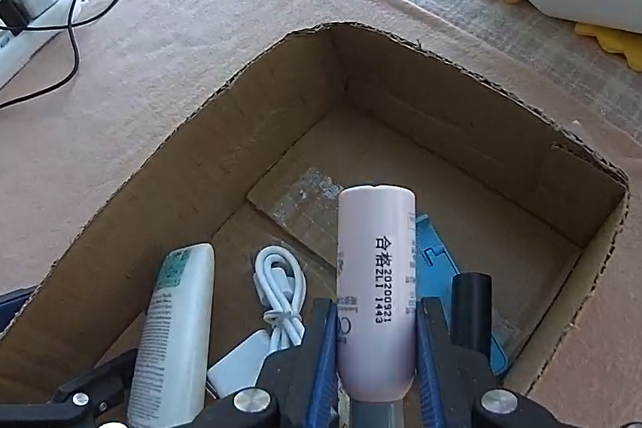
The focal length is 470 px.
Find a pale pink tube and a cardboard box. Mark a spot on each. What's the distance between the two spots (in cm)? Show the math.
Pale pink tube: at (374, 300), depth ≈ 11.1 cm
Cardboard box: at (341, 106), depth ≈ 25.8 cm
Gap in the image plane ≈ 7.6 cm
Depth gap = 25.8 − 11.1 = 14.7 cm
Straight-line distance = √(gap in the image plane² + depth gap²) = √(7.6² + 14.7²) = 16.5 cm
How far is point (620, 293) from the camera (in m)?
0.19
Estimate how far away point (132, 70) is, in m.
0.31
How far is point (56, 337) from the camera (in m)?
0.18
